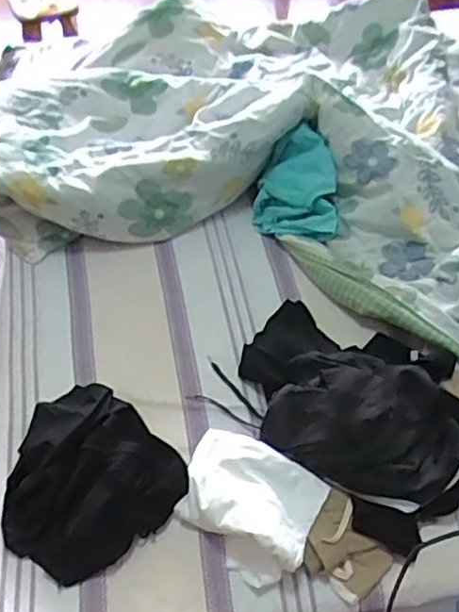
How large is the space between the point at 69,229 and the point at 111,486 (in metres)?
0.629

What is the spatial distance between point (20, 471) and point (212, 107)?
0.980 m

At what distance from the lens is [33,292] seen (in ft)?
4.643

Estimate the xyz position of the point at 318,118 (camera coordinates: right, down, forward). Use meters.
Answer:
(0.193, -0.405, 1.431)

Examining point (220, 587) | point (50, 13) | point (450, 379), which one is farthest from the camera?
point (50, 13)

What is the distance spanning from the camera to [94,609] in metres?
1.012

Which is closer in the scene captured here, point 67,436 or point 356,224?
point 67,436

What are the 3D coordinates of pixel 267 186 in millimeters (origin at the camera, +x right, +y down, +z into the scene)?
(87, -272, 1496)

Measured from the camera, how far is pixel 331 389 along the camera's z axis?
3.562 feet

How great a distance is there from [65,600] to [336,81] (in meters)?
1.453

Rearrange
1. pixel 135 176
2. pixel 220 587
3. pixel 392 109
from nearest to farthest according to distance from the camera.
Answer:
pixel 220 587 < pixel 135 176 < pixel 392 109

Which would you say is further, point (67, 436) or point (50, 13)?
point (50, 13)

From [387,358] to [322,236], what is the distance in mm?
320

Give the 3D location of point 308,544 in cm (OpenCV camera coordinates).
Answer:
(12.9, 39.0, 101.4)

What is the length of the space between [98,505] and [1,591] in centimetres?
20.2

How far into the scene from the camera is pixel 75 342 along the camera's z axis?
51.18 inches

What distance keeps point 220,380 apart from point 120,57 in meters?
1.014

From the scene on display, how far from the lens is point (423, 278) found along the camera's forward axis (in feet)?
4.407

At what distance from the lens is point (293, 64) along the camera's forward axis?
1.884 metres

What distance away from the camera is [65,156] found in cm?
145.9

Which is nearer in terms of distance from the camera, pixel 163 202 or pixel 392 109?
pixel 163 202

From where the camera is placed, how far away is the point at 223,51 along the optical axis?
73.90 inches

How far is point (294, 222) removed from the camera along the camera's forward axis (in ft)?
4.793
